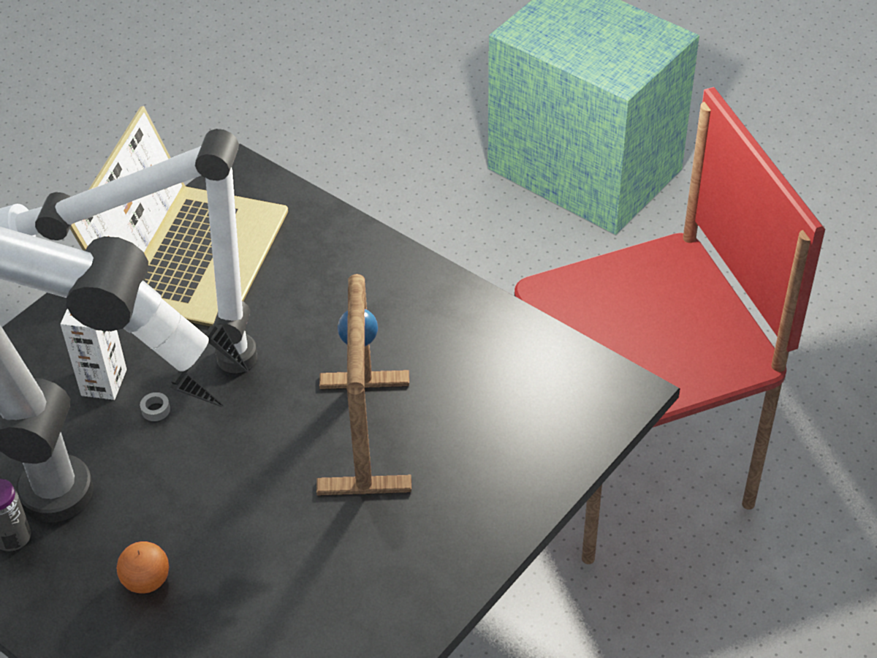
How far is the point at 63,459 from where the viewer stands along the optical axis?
2.610 m

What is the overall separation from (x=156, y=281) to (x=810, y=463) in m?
1.496

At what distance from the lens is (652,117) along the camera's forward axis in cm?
383.0

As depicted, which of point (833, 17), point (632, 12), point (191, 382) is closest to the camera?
point (191, 382)

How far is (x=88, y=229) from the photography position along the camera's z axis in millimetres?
2890

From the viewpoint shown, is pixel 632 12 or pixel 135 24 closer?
pixel 632 12

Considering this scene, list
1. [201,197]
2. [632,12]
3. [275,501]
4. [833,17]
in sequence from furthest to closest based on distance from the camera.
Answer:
1. [833,17]
2. [632,12]
3. [201,197]
4. [275,501]

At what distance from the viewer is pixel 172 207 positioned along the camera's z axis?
3.144 m

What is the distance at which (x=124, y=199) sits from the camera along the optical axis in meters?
2.605

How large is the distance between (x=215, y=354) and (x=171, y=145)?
4.980 ft

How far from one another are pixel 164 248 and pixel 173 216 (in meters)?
0.092

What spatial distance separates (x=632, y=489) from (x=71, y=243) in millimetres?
1560

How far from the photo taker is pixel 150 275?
302.2 centimetres

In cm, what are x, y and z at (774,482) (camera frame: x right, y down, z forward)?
(73.5, 33.7, 347.7)

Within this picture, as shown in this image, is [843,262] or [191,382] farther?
[843,262]

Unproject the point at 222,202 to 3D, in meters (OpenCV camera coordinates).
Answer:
(-0.349, -0.204, 2.569)

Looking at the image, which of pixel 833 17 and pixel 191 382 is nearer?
pixel 191 382

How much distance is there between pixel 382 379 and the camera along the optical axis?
9.316ft

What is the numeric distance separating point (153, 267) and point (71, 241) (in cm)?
105.6

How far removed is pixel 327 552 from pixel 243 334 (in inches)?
17.20

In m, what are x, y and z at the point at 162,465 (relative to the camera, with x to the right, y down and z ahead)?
(-0.475, 0.235, 2.736)

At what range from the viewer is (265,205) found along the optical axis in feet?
10.318

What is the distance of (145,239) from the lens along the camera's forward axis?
3056mm
